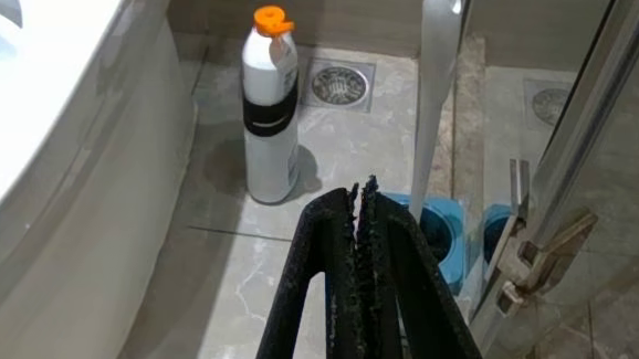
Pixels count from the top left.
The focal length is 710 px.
<question>farther from camera: the point at x=257, y=107 than the point at x=266, y=202? (yes/no)</question>
<answer>No</answer>
<question>For the log: distance between the point at x=122, y=347 and the point at x=628, y=139, in inches?</question>
<answer>23.1in</answer>
<question>Give me the range from the camera to the point at x=628, y=139. Report lengths in inches.</question>
<answer>15.3in</answer>
<question>Can you tell me which is farther away, the point at x=134, y=230 or the point at x=205, y=33?</question>
<answer>The point at x=205, y=33</answer>
